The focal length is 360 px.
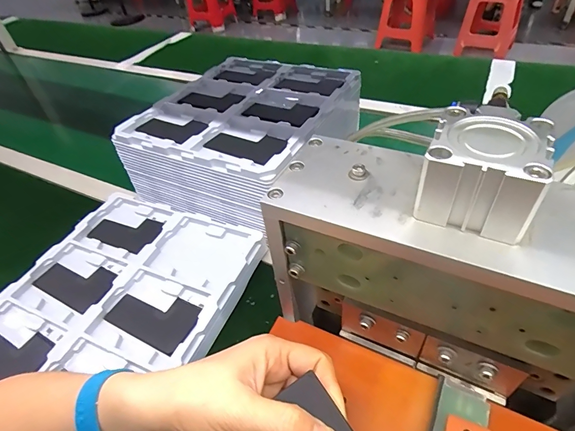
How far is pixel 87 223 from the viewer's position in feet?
1.77

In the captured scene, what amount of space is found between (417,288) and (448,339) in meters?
0.05

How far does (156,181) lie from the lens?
21.77 inches

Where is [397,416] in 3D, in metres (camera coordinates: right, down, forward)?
(0.076, 0.139, 0.246)

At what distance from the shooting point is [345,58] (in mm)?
1007

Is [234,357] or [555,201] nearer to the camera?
[555,201]

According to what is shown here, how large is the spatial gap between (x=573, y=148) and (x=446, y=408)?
25.1cm

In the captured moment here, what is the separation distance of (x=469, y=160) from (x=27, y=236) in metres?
0.80

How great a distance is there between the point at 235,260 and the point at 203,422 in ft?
0.87

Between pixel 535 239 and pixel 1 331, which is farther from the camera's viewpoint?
pixel 1 331

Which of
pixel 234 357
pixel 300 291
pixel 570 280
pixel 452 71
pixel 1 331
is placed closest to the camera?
pixel 570 280

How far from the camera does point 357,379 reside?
0.870ft

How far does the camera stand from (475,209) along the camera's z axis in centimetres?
17.5

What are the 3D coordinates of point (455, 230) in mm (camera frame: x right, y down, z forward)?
(89, 8, 187)

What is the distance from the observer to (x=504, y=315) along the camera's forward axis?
19.0cm

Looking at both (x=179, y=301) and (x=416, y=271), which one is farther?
(x=179, y=301)

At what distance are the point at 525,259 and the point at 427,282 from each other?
0.163ft

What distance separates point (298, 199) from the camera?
21.5cm

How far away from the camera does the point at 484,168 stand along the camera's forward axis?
15.8cm

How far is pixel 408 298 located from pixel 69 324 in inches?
15.70

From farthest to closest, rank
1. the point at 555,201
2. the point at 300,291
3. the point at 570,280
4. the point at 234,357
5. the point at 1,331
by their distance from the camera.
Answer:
the point at 1,331 > the point at 300,291 > the point at 234,357 > the point at 555,201 > the point at 570,280

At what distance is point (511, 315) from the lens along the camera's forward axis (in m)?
0.19

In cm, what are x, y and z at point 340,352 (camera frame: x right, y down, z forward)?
(4.2, 10.8, 28.1)
